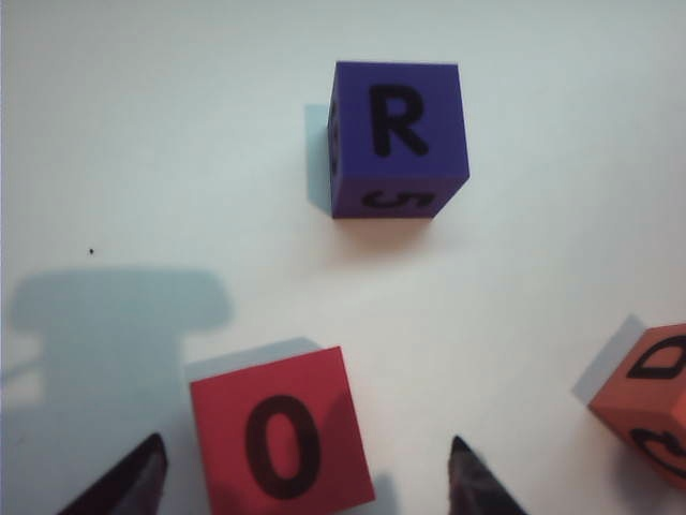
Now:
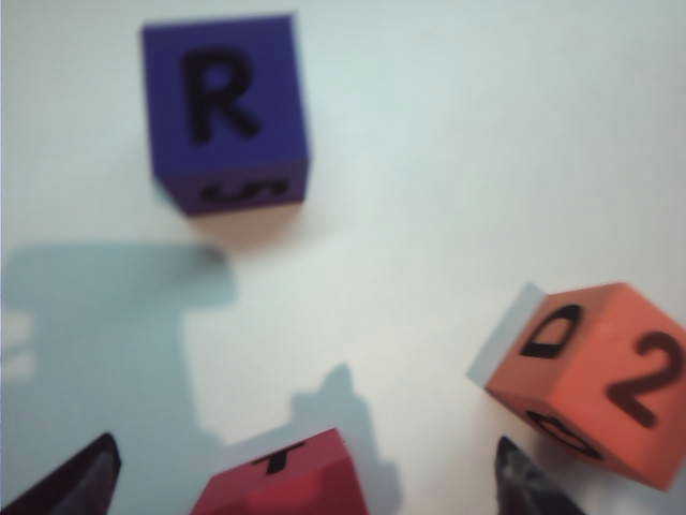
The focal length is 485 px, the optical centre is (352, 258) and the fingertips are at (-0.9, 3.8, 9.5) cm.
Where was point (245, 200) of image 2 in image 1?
[393, 208]
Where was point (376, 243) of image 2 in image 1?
[497, 261]
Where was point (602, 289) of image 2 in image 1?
out of view
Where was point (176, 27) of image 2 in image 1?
[369, 63]
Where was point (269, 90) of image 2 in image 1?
[440, 121]
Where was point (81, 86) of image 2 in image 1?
[260, 99]
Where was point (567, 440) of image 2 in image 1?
[671, 463]
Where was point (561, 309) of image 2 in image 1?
[668, 339]
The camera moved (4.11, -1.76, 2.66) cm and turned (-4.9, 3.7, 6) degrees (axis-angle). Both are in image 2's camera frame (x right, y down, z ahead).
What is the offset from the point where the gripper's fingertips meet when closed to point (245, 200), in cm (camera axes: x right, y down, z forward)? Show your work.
Match in image 1: (393, 208)
Lens distortion: small
Without the rotation = (393, 208) rotated by (4.9, -3.7, -6) degrees = (354, 163)
Parallax in x = 354 - 245 = 109 px
Pixels from centre = 354 - 352 = 2 px
Depth = (focal length · move right - pixels from centre · move ahead) / parallax = (485 · 4.11 - 2 · 2.66) / 109 = (1993.35 - 5.32) / 109 = 1988.03 / 109 = 18.2 cm
Right of the camera = (x - centre x) · depth / focal length = (245 - 352) · 18.2 / 485 = -4.0 cm
Down from the camera = (y - centre y) · depth / focal length = (200 - 258) · 18.2 / 485 = -2.2 cm
Offset = (right, down, depth) - fingertips = (-4.0, -2.2, 18.2) - (-0.9, 3.8, 9.5) = (-3.1, -6.0, 8.7) cm
Between the fingers? no
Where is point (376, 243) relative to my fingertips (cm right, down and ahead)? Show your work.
Match in image 1: (497, 261)
Lens distortion: small
Without the rotation = (497, 261) rotated by (4.9, -3.7, -6) degrees = (461, 206)
Parallax in x = 461 - 376 = 85 px
Pixels from centre = 461 - 352 = 109 px
Depth = (focal length · move right - pixels from centre · move ahead) / parallax = (485 · 4.11 - 109 · 2.66) / 85 = (1993.35 - 289.94) / 85 = 1703.41 / 85 = 20.0 cm
Right of the camera = (x - centre x) · depth / focal length = (376 - 352) · 20.0 / 485 = 1.0 cm
Down from the camera = (y - centre y) · depth / focal length = (243 - 258) · 20.0 / 485 = -0.6 cm
Offset = (right, down, depth) - fingertips = (1.0, -0.6, 20.0) - (-0.9, 3.8, 9.5) = (1.9, -4.4, 10.5) cm
Between the fingers? no
